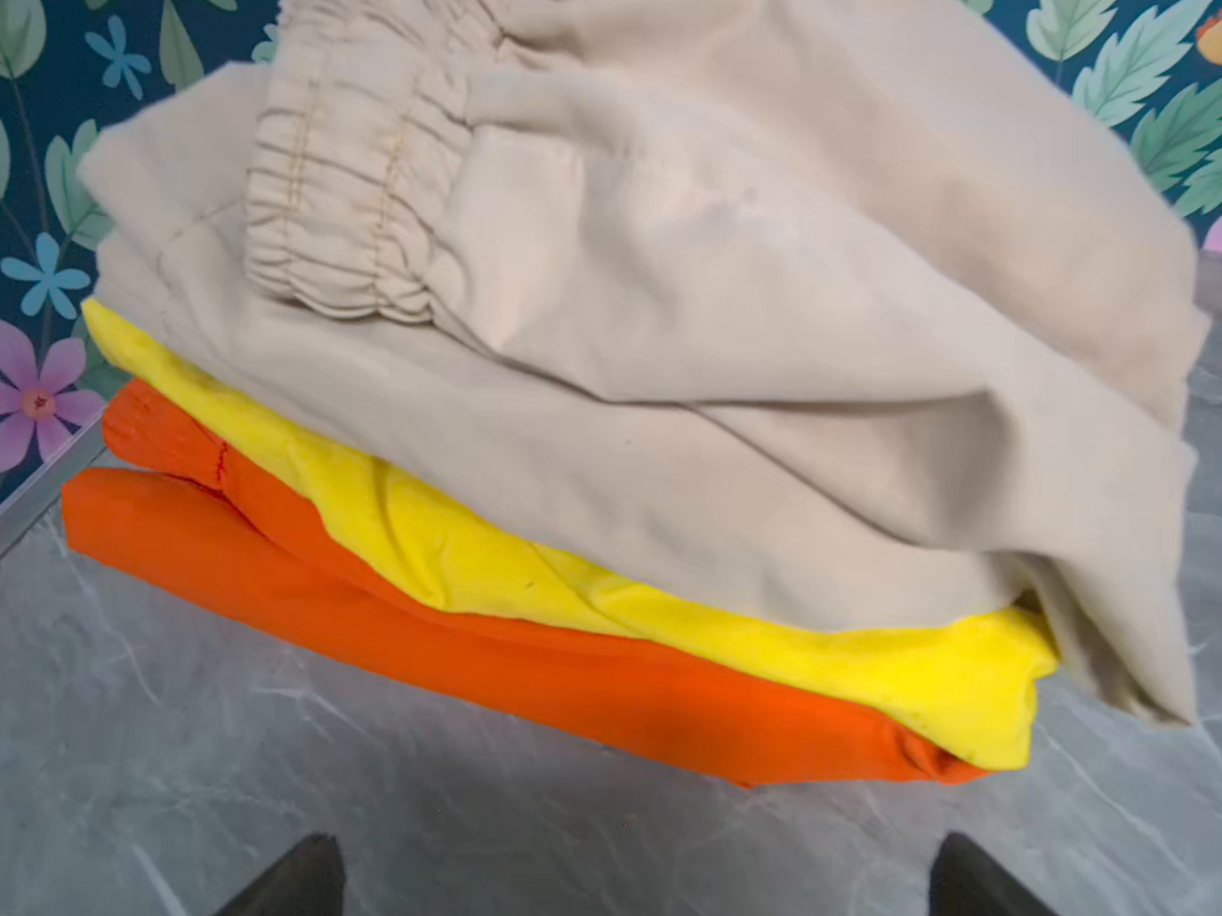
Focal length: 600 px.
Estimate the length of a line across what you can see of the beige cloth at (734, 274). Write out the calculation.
Physical size ≈ 26.2 cm
Edge pixels: (130, 122), (1183, 387)
Size in pixels = √((1183 - 130)² + (387 - 122)²) = 1086 px
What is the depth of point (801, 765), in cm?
15.8
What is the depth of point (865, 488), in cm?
11.8
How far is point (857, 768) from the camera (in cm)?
15.9
